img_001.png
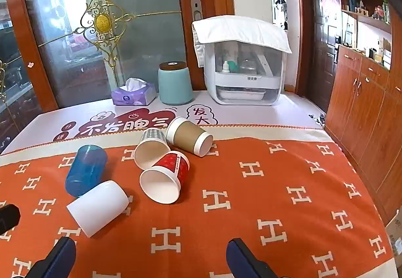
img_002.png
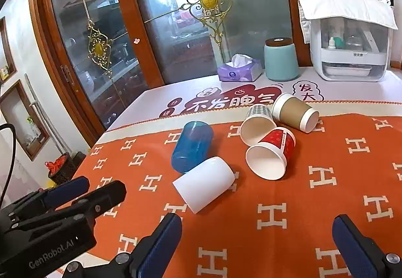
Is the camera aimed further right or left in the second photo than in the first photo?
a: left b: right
a
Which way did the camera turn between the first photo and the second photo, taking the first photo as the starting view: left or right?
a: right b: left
b
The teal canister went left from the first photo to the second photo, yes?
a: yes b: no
b
